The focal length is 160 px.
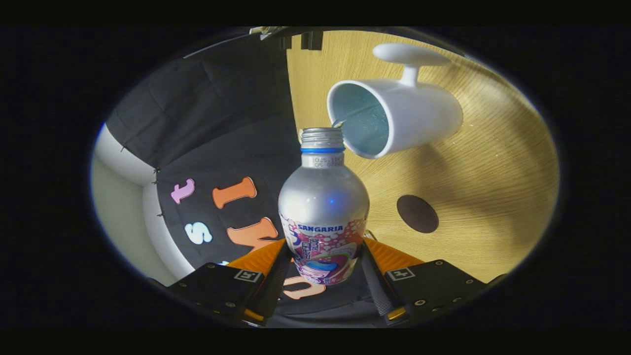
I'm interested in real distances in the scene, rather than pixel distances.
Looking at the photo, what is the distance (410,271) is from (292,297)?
32.77 inches

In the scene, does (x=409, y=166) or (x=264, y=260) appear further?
(x=409, y=166)

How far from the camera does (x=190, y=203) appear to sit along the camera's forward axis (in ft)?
1.987

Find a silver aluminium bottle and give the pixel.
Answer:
(323, 202)

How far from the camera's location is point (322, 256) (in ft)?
0.336

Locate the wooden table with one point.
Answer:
(492,196)

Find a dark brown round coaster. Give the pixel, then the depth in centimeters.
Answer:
(417, 213), 20.2 centimeters

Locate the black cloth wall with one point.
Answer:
(222, 123)

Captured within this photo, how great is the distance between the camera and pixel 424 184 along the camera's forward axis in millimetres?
166

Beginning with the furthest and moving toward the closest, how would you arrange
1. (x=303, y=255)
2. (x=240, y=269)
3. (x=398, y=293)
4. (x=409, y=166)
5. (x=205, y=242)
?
(x=205, y=242) > (x=409, y=166) > (x=303, y=255) > (x=240, y=269) > (x=398, y=293)

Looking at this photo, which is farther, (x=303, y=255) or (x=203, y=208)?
(x=203, y=208)

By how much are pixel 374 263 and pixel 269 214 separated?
0.668 m

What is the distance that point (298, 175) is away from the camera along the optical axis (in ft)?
0.332

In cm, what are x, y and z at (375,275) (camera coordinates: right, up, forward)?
(3.5, -6.4, 7.9)

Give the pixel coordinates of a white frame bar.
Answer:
(122, 162)

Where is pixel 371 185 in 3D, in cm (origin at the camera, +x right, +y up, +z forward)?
(10.3, -0.2, 30.4)

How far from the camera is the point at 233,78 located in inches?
17.56

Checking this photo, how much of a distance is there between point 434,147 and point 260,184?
0.683 metres

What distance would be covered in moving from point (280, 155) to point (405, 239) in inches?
24.80

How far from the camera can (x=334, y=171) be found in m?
0.098

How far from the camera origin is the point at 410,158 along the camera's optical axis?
168 mm

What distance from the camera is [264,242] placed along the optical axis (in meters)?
0.678

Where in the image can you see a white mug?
(399,118)
